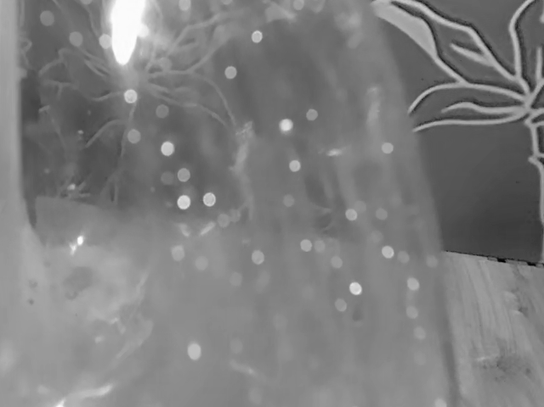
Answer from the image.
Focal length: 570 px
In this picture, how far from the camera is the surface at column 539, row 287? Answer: Estimated at 60.9cm.
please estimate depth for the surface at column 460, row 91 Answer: The camera is 67.2cm from the surface at column 460, row 91.
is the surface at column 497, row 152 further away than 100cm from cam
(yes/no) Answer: No.
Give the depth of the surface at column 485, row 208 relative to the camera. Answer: The camera is 72.5cm from the surface at column 485, row 208.
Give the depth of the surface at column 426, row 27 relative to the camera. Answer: Estimated at 64.8cm.
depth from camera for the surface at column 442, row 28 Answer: Approximately 64.7cm.
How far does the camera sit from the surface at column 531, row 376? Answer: Roughly 50.0cm.
